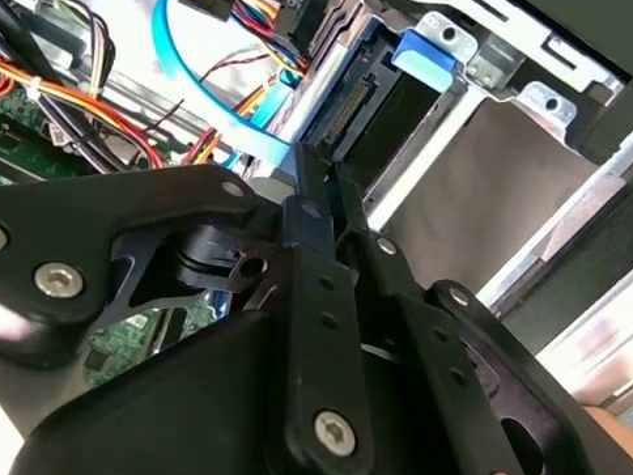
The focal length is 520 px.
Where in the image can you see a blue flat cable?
(192,83)

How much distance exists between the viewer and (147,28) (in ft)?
0.929

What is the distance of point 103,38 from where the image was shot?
235 millimetres

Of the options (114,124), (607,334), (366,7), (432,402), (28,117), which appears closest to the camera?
(432,402)

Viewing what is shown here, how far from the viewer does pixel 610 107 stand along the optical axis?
0.452 ft

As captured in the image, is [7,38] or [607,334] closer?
[7,38]

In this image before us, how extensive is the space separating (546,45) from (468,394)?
9.0cm

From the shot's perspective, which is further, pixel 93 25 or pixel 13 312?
pixel 93 25

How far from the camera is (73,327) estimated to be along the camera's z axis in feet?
0.219

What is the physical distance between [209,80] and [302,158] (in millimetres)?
176

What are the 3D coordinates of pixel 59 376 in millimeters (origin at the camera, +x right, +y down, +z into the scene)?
(-35, 19, 69)

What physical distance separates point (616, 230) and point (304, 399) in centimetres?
12.0

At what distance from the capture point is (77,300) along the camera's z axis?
0.068m

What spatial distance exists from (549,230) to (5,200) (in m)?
0.143

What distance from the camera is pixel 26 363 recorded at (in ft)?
0.221

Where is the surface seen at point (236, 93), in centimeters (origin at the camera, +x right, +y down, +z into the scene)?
(-4.8, -8.6, 30.5)

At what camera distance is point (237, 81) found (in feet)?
0.985

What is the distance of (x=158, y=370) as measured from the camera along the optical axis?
7.0 cm
